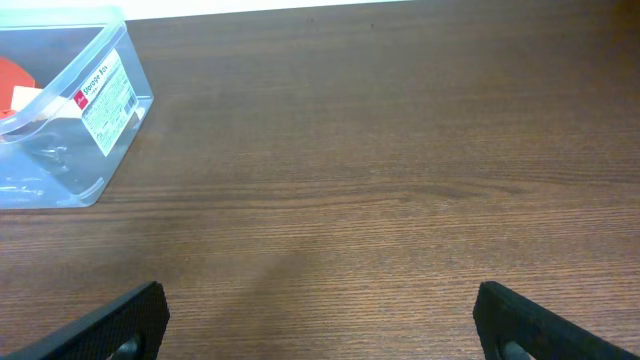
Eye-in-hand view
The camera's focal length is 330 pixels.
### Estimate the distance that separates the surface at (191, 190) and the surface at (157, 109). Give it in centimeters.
Looks like 14.0 centimeters.

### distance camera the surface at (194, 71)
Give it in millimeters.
420 millimeters from the camera.

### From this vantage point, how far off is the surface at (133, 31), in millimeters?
Somewhere near 514 millimeters.

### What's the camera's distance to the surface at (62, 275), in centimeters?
Estimated at 23.6 centimeters.

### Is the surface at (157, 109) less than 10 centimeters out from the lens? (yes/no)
No

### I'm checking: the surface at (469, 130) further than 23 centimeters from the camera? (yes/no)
Yes

